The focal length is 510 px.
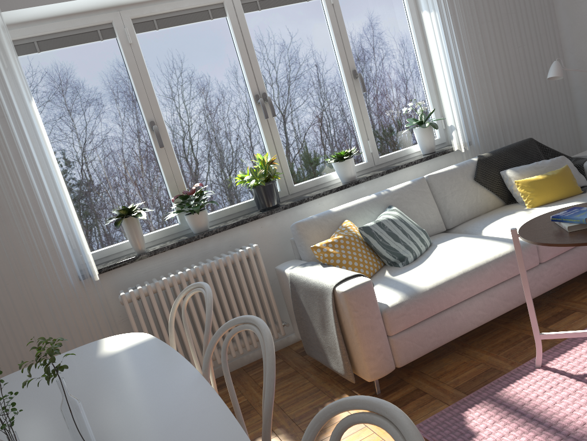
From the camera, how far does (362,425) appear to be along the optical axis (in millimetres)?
2347

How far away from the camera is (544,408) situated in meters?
2.08

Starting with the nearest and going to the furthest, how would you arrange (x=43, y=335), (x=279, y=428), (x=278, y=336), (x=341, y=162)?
(x=279, y=428)
(x=43, y=335)
(x=278, y=336)
(x=341, y=162)

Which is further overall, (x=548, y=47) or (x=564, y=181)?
(x=548, y=47)

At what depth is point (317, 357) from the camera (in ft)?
9.53

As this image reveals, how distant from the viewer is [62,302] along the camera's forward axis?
2.90 m

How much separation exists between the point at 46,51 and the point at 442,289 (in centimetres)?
271

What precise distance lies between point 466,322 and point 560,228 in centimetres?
77

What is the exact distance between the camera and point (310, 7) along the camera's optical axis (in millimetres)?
3754

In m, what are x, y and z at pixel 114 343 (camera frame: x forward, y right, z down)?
(2.00, -0.70, 0.45)

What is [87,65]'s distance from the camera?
3.20 meters

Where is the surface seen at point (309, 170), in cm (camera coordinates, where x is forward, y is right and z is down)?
(381, 12, -44)

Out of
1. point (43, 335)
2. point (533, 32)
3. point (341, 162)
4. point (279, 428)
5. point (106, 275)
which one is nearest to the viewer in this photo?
point (279, 428)

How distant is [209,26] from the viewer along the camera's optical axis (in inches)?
137

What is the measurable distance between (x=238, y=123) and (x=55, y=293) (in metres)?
1.63

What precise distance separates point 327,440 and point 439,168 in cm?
239

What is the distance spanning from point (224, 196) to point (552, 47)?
9.94 feet

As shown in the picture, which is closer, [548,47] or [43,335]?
[43,335]

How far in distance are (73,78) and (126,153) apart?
545 millimetres

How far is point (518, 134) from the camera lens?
4151 mm

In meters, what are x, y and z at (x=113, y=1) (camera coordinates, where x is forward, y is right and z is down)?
(3.11, -1.10, -1.39)

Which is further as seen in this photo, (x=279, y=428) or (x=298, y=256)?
(x=298, y=256)

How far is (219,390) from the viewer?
3149mm
